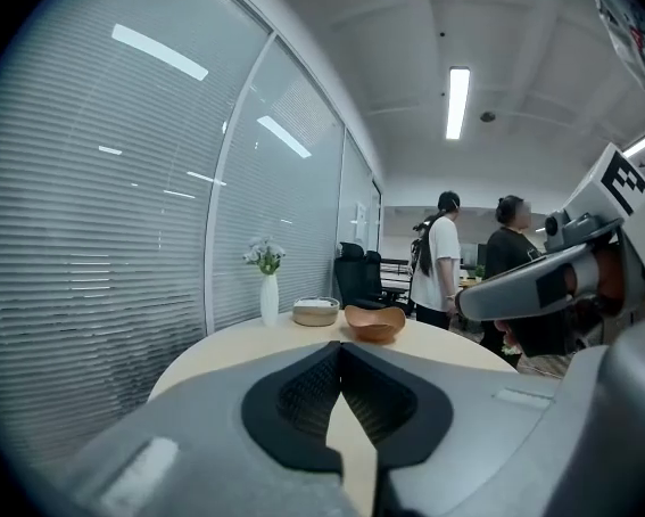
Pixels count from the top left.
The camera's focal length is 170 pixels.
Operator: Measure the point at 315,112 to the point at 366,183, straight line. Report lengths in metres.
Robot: 1.428 metres
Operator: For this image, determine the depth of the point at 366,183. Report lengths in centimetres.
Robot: 233.0 centimetres
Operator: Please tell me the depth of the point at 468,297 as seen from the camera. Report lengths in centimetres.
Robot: 10.4 centimetres
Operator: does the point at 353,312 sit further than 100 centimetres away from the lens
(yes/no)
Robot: no
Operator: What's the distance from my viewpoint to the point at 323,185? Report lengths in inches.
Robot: 51.1 inches
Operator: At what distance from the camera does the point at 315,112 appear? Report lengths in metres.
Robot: 1.088 metres
